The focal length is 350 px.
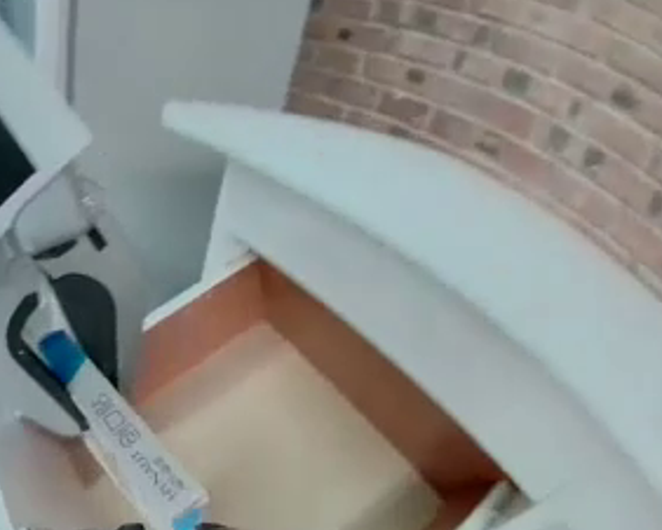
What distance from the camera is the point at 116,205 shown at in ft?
1.872

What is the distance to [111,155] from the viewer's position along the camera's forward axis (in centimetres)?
52.4

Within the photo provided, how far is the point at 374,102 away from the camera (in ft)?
2.331

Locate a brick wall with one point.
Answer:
(550, 24)

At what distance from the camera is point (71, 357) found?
133mm

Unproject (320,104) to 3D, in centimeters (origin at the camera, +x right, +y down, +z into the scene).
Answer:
(-0.7, -33.7, 77.1)

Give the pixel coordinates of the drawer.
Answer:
(280, 409)

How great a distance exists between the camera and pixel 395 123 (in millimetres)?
700

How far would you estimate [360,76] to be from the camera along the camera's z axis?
27.96 inches

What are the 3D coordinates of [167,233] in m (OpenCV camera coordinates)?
(-0.335, -0.078, 0.706)

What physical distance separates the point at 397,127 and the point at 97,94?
51.9cm

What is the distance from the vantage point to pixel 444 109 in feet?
2.113

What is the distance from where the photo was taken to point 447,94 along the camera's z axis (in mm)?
635
